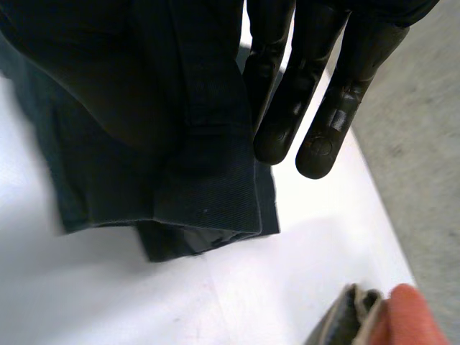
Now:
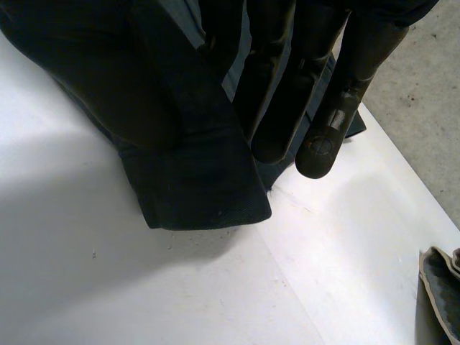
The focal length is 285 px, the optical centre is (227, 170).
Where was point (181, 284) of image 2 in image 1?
[144, 276]
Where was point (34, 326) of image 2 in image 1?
[69, 283]
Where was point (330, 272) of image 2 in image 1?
[251, 286]
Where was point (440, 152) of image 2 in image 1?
[411, 202]
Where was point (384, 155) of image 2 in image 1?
[355, 197]
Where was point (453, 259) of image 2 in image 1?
[363, 296]
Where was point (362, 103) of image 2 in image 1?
[356, 144]
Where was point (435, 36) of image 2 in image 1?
[428, 102]
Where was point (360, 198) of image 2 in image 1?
[306, 235]
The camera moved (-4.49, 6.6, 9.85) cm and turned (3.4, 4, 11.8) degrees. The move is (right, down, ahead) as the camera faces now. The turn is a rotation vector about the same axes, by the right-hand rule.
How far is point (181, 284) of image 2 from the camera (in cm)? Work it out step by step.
In image 1: (144, 276)
Lens distortion: small
Without the rotation = (144, 276) rotated by (-3.4, -4, -11.8) degrees = (146, 316)
Shift in x = 146 − 181 = -35 px
Pixels from centre = 146 − 227 = -81 px
Depth = (focal length × move right − pixels from centre × move ahead) ÷ shift = (285 × (-4.49) − (-81) × 9.85) ÷ (-35) = (-1279.65 − (-797.85)) ÷ (-35) = -481.8 ÷ (-35) = 13.8 cm
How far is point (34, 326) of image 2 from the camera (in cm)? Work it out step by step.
In image 1: (69, 283)
Lens distortion: small
Without the rotation = (69, 283) rotated by (-3.4, -4, -11.8) degrees = (67, 343)
Shift in x = 67 − 34 = 33 px
Pixels from centre = 67 − 227 = -160 px
Depth = (focal length × move right − pixels from centre × move ahead) ÷ shift = (285 × (-4.49) − (-160) × 9.85) ÷ 33 = (-1279.65 − (-1576)) ÷ 33 = 296.35 ÷ 33 = 9.0 cm
